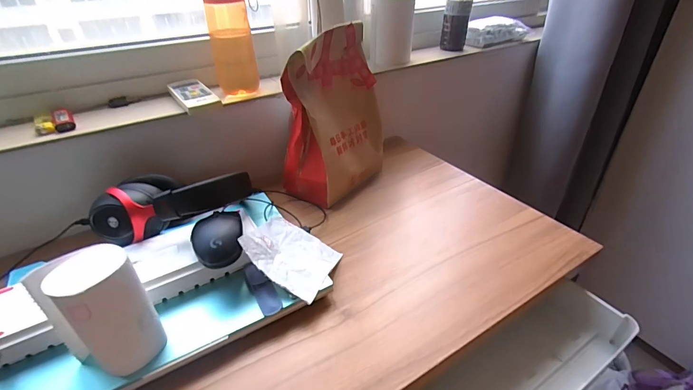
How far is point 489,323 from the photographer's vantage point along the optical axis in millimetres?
417

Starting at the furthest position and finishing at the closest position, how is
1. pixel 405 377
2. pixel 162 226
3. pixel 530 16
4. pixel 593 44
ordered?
pixel 530 16
pixel 593 44
pixel 162 226
pixel 405 377

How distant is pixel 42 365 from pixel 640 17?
1.317 m

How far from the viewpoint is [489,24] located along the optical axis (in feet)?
2.956

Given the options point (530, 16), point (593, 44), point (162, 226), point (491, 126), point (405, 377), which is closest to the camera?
point (405, 377)

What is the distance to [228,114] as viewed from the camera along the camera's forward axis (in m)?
0.613

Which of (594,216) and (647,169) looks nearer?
(647,169)

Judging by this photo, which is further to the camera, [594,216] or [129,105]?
[594,216]

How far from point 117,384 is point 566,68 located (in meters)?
1.080

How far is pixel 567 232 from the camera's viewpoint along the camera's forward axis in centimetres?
55.0

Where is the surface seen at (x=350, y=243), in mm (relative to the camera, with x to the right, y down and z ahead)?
(6, 75, 550)

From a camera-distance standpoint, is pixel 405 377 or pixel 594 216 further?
pixel 594 216

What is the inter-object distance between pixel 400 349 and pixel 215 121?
46.1 centimetres

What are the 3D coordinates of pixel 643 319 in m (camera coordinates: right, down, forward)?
(0.941, 0.395, 1.124)

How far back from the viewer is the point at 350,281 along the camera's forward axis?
1.580 ft

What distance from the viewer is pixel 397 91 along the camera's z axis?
87.3 cm

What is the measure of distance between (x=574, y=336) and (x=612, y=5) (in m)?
0.736

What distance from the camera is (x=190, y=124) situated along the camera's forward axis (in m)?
0.589

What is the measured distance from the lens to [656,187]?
3.454 feet

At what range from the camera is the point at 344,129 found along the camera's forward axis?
63.2cm

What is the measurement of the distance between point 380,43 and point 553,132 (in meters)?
0.555

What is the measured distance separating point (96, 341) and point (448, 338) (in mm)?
357

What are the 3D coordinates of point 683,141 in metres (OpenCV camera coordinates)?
(0.924, -0.145, 0.972)
